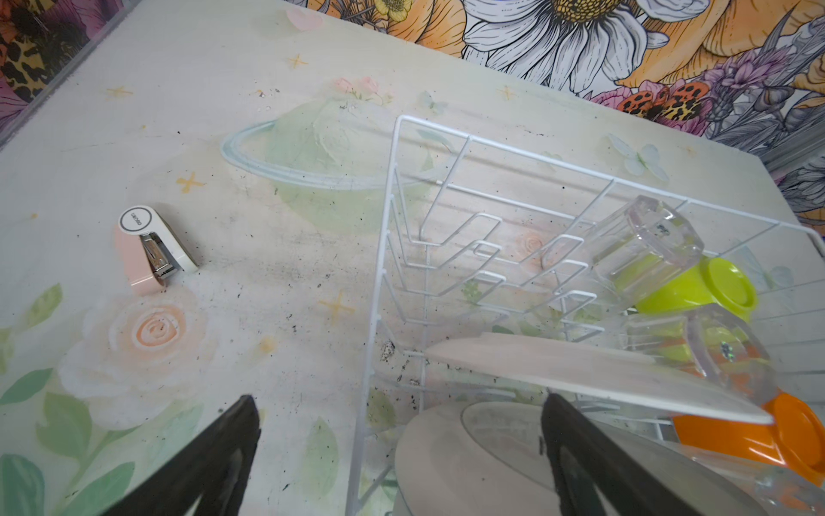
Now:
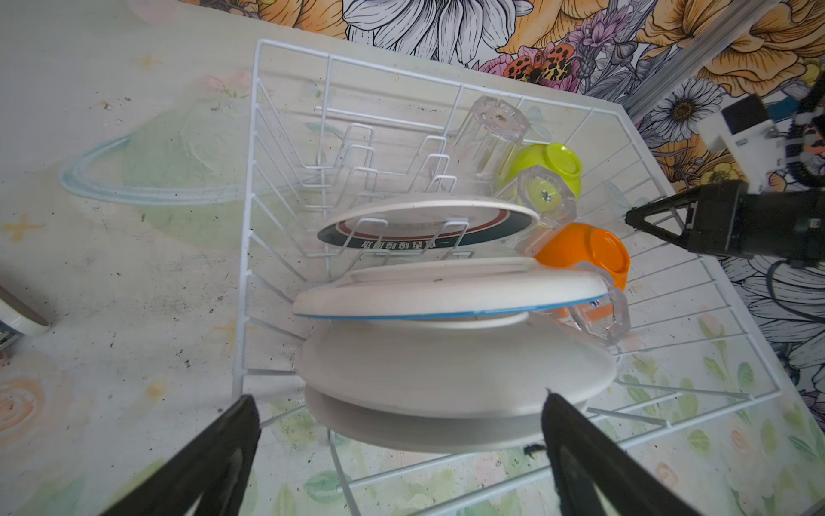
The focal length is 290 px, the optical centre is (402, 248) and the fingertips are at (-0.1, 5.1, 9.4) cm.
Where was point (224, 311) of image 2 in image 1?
[329, 289]
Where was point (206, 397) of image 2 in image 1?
[305, 364]
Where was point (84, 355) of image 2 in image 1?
[218, 299]
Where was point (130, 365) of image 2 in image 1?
[250, 317]
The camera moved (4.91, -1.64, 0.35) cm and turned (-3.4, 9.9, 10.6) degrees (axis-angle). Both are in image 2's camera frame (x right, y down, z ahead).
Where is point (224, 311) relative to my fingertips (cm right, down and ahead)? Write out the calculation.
In image 1: (329, 289)
Lens distortion: small
Without the rotation = (329, 289) rotated by (3.4, -9.9, -10.6) degrees = (282, 292)
Disparity in x = 282 − 224 = 58 px
Pixels from centre = 282 − 402 = -120 px
Depth = (focal length × move right − pixels from centre × move ahead) / disparity = (290 × 4.91 − (-120) × 0.35) / 58 = (1423.9 − (-42)) / 58 = 1465.9 / 58 = 25.3 cm
Right of the camera ≈ -15.5 cm
Down from the camera ≈ 5.1 cm
From the fingertips = (right, down, depth) − fingertips = (-15.5, 5.1, 25.3) − (-0.1, 5.1, 9.4) = (-15.4, 0.0, 15.9) cm
Between the fingers? no
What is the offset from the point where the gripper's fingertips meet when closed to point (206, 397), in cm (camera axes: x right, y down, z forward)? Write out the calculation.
In image 1: (305, 364)
Lens distortion: small
Without the rotation = (305, 364) rotated by (3.4, -9.9, -10.6) degrees = (272, 373)
Disparity in x = 272 − 206 = 66 px
Pixels from centre = 272 − 402 = -130 px
Depth = (focal length × move right − pixels from centre × move ahead) / disparity = (290 × 4.91 − (-130) × 0.35) / 66 = (1423.9 − (-45.5)) / 66 = 1469.4 / 66 = 22.3 cm
Right of the camera ≈ -15.0 cm
Down from the camera ≈ 10.7 cm
From the fingertips = (right, down, depth) − fingertips = (-15.0, 10.7, 22.3) − (-0.1, 5.1, 9.4) = (-14.9, 5.6, 12.9) cm
Between the fingers? no
